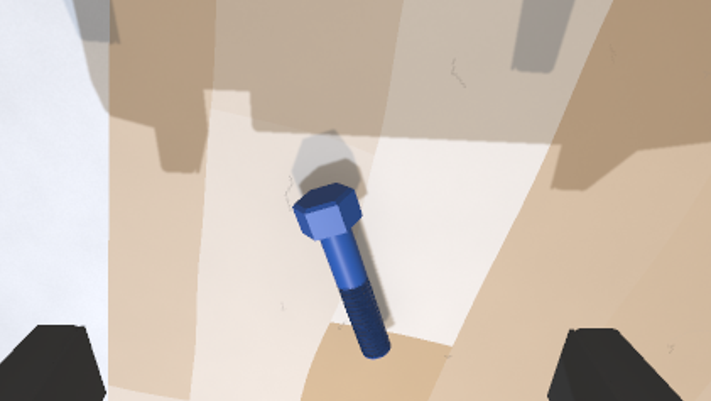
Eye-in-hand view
Pointing the fingers straight at the bolt calls for a shift of 0.1 centimeters to the right and 0.9 centimeters up.
Laterally, the spot at x=151, y=234 lies away from the gripper tips by 5.5 centimeters to the left.
The arm brings its fingertips to the spot at x=103, y=208 by translating the gripper 6.8 centimeters to the left, 0.6 centimeters up and 6.1 centimeters forward.
The off-center distance of the spot at x=406, y=395 from the gripper centerline is 2.8 centimeters to the right.
